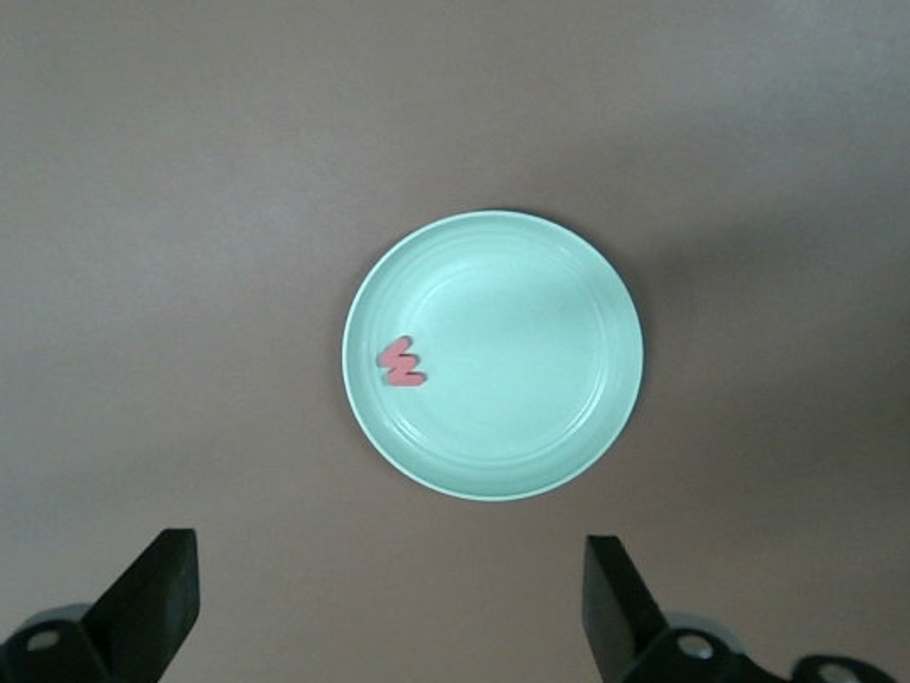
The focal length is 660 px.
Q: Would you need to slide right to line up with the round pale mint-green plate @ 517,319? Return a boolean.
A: true
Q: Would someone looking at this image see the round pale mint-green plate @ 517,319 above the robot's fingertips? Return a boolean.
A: true
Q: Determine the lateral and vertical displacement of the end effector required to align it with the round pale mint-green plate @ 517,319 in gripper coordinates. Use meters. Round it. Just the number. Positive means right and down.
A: [0.07, -0.04]
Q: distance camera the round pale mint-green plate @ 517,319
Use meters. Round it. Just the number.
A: 0.45
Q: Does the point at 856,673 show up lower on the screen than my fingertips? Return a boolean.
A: true
